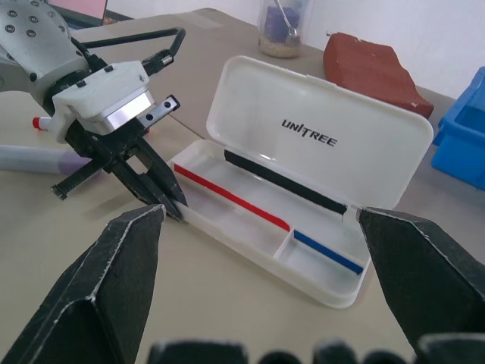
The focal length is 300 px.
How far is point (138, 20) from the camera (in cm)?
69.9
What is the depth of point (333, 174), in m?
0.265
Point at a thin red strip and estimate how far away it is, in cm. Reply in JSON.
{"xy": [275, 220], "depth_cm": 26.2}
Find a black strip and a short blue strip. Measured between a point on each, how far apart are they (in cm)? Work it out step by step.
Black strip: at (307, 193), depth ≈ 28.2 cm
Short blue strip: at (301, 238), depth ≈ 25.1 cm
Difference across the image ≈ 3.8 cm
Depth difference = 28.2 - 25.1 = 3.1 cm
Straight-line distance = √(difference across the image² + depth difference²) = √(3.8² + 3.1²) = 4.9 cm
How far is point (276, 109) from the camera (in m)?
0.281
